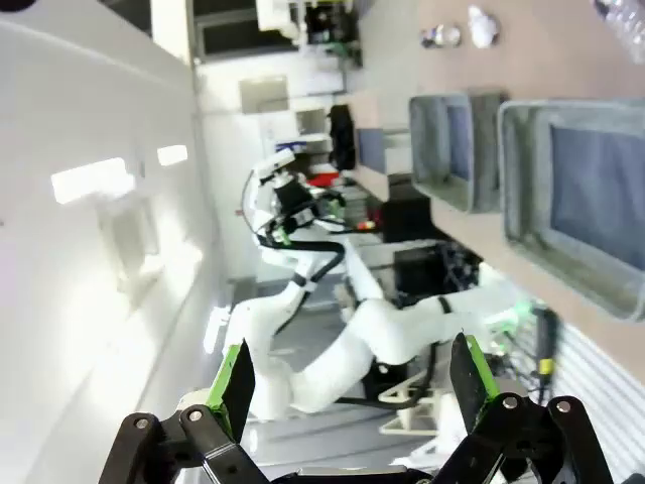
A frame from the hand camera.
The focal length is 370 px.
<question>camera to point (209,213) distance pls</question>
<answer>6.12m.</answer>
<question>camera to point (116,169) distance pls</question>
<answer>2.74m.</answer>
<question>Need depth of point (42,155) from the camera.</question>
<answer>1.69m.</answer>
